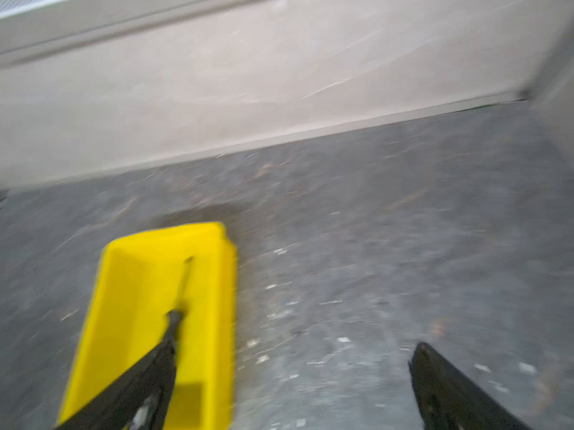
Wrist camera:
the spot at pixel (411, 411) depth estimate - 27.2 cm
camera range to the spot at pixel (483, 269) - 31.8 cm
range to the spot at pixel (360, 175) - 41.9 cm
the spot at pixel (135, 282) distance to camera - 38.6 cm
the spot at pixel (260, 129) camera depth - 49.7 cm
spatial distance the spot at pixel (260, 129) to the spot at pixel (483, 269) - 43.8 cm
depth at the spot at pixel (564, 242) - 31.3 cm
